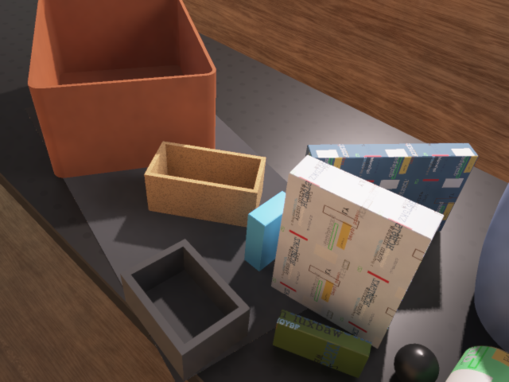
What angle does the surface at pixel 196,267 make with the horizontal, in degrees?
89 degrees.
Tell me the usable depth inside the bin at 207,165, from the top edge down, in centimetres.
5.4 cm.
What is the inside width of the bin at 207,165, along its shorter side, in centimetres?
5.9 cm.
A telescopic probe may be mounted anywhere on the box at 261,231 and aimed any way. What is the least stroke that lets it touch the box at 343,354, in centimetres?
7.7 cm.
